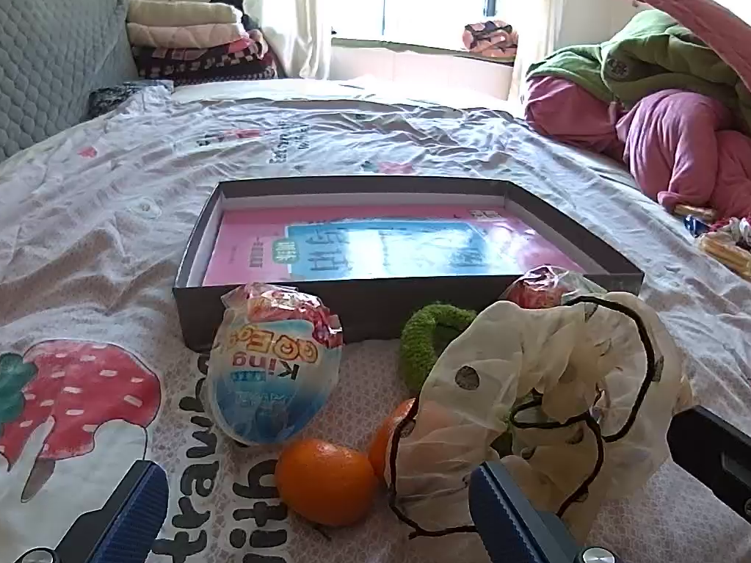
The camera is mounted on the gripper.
is the orange at x=327, y=482 narrow enough for a gripper opening of 1.5 cm?
no

relative to the box at x=281, y=311, is the orange at x=327, y=482 down or up in the photo
down

